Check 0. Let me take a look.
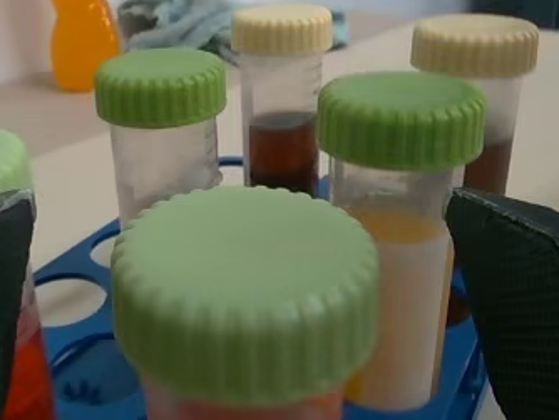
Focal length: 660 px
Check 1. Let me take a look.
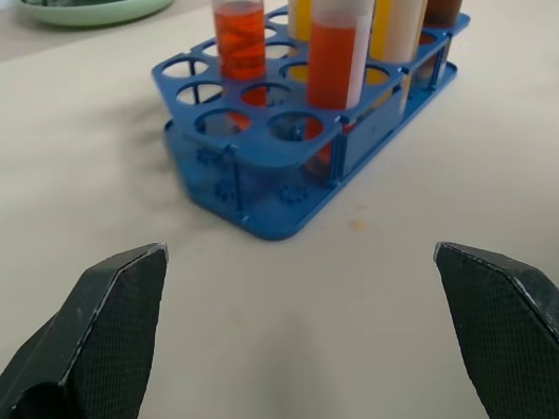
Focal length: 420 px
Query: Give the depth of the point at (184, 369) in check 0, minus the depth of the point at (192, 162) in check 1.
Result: -17.0 cm
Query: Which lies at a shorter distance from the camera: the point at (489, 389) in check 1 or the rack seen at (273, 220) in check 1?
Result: the point at (489, 389) in check 1
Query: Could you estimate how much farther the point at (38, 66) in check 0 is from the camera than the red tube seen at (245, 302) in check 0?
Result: 53.1 cm
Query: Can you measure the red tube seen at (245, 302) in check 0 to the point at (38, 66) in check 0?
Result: 59.7 cm
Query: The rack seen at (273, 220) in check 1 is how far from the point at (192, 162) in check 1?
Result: 6.9 cm
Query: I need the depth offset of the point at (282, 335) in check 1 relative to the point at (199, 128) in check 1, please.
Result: -5.2 cm
